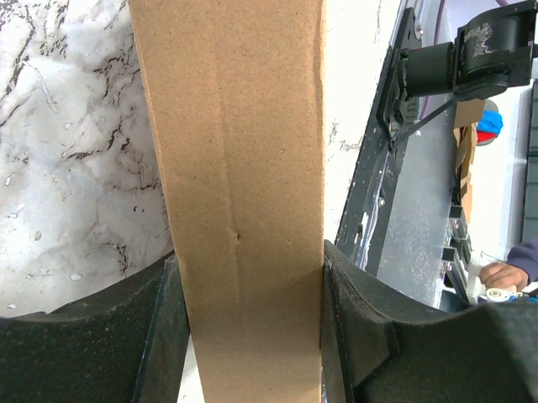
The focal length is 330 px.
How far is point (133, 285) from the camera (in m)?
0.091
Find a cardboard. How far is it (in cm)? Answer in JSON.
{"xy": [232, 75], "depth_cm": 8.9}
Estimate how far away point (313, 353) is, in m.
0.129
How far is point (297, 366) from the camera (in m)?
0.133
